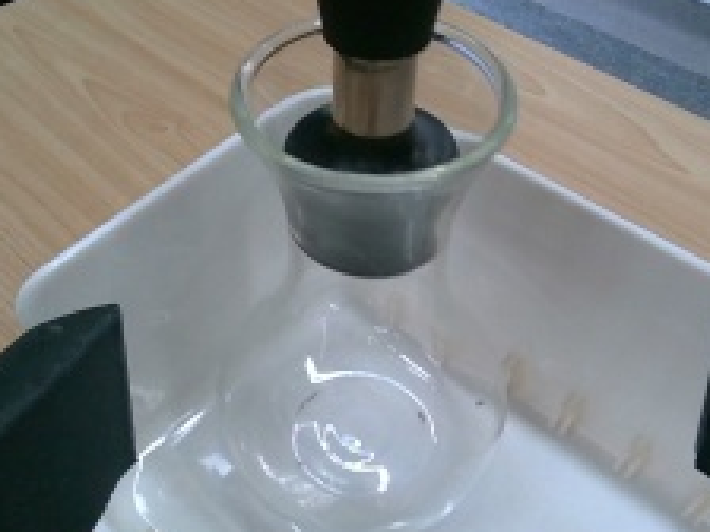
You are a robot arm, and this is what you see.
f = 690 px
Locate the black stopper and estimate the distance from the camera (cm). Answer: (x=372, y=17), 11.0 cm
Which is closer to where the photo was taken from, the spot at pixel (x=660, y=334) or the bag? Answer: No bag in this image
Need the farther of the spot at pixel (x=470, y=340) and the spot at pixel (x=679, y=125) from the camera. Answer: spot at pixel (x=679, y=125)
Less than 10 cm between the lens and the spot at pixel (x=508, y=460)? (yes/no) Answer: No
